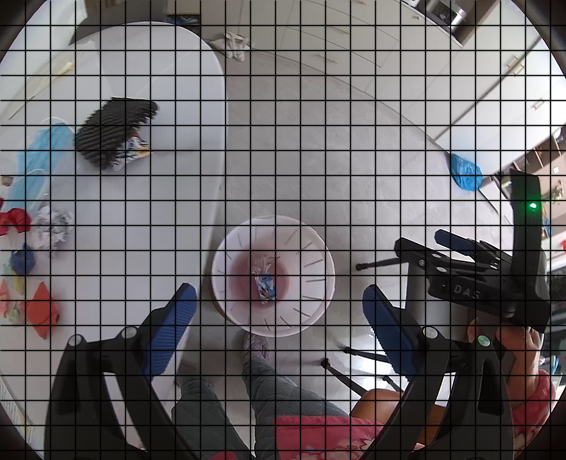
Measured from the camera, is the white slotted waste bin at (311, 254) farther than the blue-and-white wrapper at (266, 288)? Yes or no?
No.
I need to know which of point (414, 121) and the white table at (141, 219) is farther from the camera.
Point (414, 121).
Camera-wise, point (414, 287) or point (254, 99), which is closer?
Point (414, 287).
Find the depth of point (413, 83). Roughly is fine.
~118 centimetres.
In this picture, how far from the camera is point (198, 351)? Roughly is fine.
~80 centimetres.
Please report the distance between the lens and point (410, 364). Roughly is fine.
~6 centimetres.
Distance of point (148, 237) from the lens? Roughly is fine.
~19 centimetres.
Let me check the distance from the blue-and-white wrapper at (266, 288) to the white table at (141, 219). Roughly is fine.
~47 centimetres.
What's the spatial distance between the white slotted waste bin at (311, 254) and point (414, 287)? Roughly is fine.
~40 centimetres.
